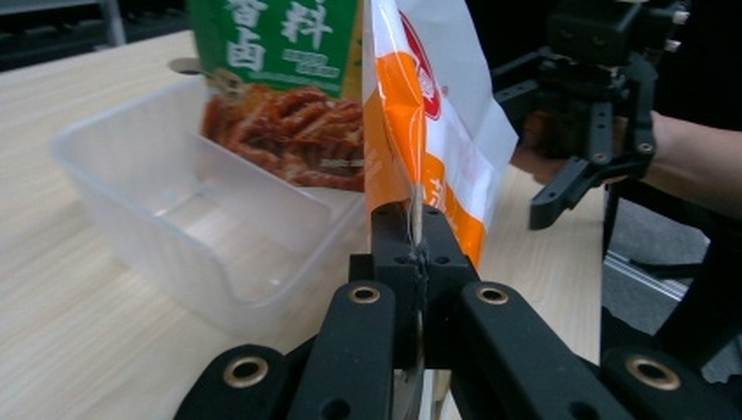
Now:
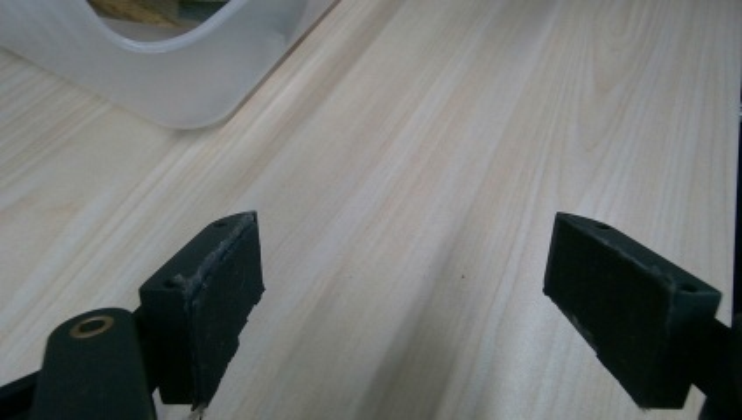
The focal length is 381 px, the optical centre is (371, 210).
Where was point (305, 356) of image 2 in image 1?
out of view
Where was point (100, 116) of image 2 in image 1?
[183, 317]
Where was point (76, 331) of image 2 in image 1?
on the gripper
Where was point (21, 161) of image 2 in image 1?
[128, 352]
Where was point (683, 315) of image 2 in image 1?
on the gripper
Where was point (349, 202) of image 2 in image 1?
hidden
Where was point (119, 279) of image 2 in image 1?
out of view
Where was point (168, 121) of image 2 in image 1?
[236, 329]
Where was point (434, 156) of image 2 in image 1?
hidden
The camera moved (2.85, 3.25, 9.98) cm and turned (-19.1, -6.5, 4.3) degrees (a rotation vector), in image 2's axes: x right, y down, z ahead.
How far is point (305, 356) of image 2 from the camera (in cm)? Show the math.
Match in image 1: out of view, so can't triangulate
Depth by eye ≈ 12.7 cm
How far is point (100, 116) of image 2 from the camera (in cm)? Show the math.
Match in image 1: (183, 317)
Lens distortion: small
Corrected for the turn = (183, 317) rotated by (19.1, 6.5, -4.3) degrees = (244, 196)
Parallax in x = 244 - 100 = 144 px
Pixels from centre = 244 - 371 = -127 px
Depth = (focal length × move right - pixels from centre × move ahead) / parallax = (381 × 2.85 - (-127) × 9.98) / 144 = (1085.85 - (-1267.46)) / 144 = 2353.31 / 144 = 16.3 cm
